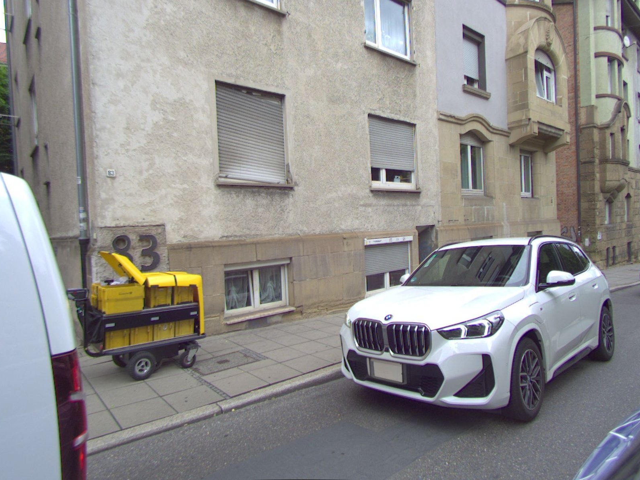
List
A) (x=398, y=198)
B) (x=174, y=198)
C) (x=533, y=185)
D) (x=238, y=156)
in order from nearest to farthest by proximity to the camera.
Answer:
(x=174, y=198), (x=238, y=156), (x=398, y=198), (x=533, y=185)

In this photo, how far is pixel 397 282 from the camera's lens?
15.7ft

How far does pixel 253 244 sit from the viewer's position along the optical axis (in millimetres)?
6980

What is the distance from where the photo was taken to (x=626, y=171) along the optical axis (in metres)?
21.2

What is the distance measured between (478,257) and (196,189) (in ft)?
14.5

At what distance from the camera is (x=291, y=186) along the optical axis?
7682mm

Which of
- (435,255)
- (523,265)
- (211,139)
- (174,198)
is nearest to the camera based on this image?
(523,265)

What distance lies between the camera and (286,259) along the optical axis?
773 cm

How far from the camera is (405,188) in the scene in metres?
9.99

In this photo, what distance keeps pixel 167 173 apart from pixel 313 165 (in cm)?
303

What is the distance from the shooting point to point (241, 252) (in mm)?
6826

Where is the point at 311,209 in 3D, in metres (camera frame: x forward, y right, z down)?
(8.01, -0.19, -0.60)

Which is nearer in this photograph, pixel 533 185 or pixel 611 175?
pixel 533 185

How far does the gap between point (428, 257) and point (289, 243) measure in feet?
9.79

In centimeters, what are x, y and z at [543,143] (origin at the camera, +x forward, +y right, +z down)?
(1591, 871, -365)

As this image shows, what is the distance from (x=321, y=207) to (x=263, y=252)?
172 cm

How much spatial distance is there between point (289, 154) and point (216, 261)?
8.24 feet

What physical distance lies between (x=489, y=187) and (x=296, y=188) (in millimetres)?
8196

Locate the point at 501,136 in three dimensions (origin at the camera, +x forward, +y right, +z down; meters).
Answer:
(13.58, 6.08, -3.35)

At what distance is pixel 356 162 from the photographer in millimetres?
8843

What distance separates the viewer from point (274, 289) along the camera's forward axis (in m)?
7.68
